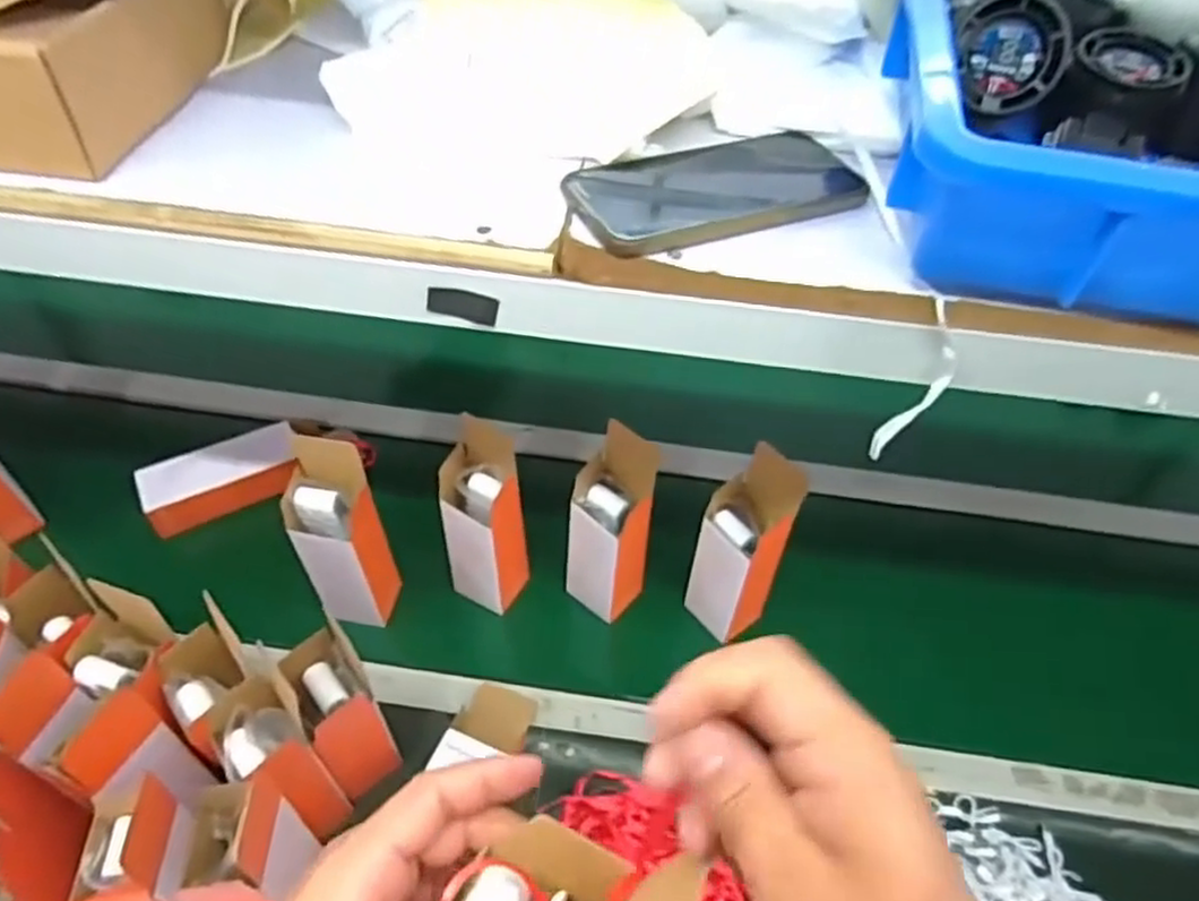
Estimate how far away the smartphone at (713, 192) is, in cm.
44.6
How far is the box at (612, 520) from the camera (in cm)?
81.6
